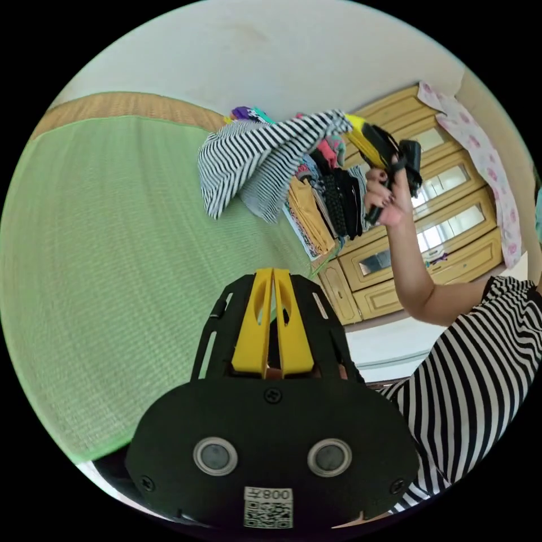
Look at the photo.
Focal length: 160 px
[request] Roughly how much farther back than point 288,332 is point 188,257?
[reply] It's 0.14 m farther away.
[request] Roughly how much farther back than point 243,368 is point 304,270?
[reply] It's 0.40 m farther away.
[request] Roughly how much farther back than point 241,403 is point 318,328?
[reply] It's 0.03 m farther away.
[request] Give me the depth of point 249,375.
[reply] Looks like 0.06 m.
